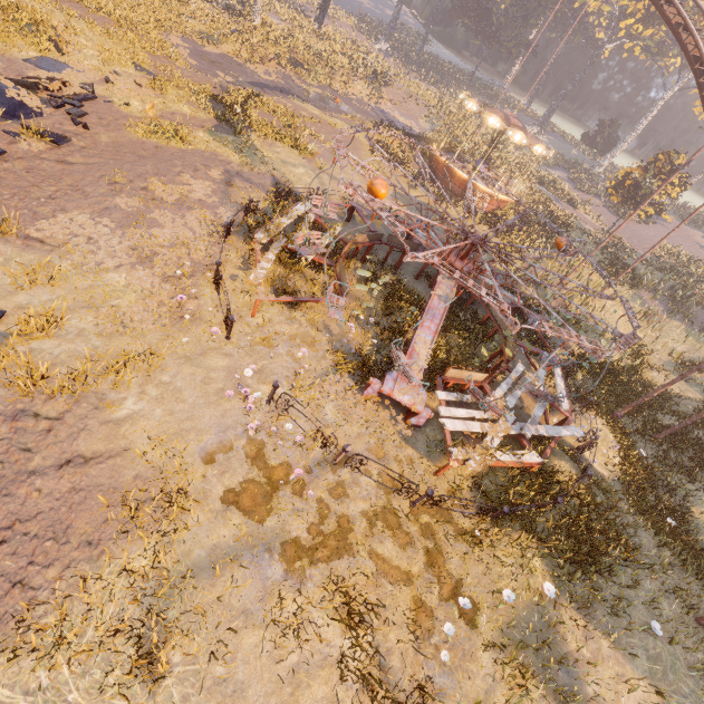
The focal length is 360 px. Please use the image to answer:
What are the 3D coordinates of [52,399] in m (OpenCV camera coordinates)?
(-5.29, 0.85, 6.29)

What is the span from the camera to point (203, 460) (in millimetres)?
6660

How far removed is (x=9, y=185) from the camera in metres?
9.34

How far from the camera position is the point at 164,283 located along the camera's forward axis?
8.93 meters

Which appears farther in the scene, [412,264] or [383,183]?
[412,264]

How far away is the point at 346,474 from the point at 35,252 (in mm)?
8878

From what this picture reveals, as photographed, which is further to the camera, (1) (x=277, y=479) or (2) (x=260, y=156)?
(2) (x=260, y=156)

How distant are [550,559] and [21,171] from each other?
1691cm

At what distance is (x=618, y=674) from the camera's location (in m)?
6.97

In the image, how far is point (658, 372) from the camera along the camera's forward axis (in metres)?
20.3

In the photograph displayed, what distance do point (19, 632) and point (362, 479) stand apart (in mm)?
5549

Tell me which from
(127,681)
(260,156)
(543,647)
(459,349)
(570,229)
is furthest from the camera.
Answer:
(570,229)

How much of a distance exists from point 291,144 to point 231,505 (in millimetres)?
18336

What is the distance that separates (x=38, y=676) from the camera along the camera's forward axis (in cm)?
443

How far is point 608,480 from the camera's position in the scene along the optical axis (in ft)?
40.8

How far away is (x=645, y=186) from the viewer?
3013 cm

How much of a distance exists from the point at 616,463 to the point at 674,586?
16.0 ft

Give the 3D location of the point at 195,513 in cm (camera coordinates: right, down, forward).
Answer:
(-259, 268, 588)

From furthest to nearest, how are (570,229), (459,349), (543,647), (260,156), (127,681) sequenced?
(570,229) > (260,156) > (459,349) > (543,647) > (127,681)

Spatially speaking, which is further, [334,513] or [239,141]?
[239,141]

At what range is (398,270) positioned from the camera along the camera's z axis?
48.8ft

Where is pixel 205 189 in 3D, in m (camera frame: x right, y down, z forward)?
(-5.13, -5.71, 12.52)

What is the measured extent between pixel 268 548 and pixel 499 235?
78.1 feet
